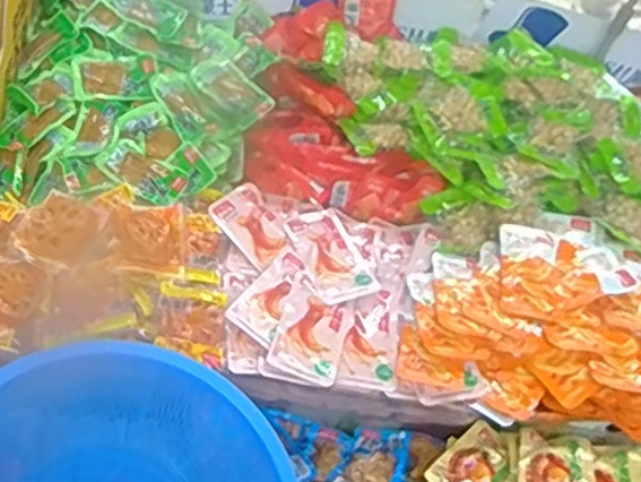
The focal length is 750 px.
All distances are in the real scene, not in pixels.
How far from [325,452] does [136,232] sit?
315 millimetres

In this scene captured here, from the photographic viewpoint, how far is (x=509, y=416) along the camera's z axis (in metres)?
0.822

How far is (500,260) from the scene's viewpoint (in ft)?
2.948

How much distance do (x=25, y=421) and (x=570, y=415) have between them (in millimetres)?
574

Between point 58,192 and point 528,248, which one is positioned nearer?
point 58,192

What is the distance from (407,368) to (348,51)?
42.0cm

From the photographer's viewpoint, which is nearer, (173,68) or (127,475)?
(127,475)

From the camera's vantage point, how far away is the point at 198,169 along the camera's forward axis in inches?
35.28

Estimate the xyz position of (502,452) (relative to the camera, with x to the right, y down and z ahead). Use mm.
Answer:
(184, 223, 840)

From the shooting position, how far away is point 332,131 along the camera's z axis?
0.942 meters

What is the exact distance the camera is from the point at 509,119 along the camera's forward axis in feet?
3.227

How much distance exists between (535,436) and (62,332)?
513mm

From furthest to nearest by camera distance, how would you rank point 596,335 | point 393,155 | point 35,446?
point 393,155, point 596,335, point 35,446

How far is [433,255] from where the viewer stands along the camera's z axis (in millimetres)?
905

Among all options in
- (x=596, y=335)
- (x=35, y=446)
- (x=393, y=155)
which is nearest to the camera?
(x=35, y=446)

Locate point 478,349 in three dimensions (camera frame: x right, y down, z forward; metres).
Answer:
(0.159, 0.114, 0.835)

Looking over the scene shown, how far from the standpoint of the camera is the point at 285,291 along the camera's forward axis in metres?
0.843

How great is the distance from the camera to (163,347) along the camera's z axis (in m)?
0.758

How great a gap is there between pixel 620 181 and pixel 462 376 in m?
0.319

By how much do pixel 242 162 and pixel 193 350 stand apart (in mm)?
256

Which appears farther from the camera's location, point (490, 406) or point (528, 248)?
point (528, 248)

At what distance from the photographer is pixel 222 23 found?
3.300 feet

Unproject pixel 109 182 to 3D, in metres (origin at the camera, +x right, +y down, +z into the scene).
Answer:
(-0.251, -0.069, 0.855)
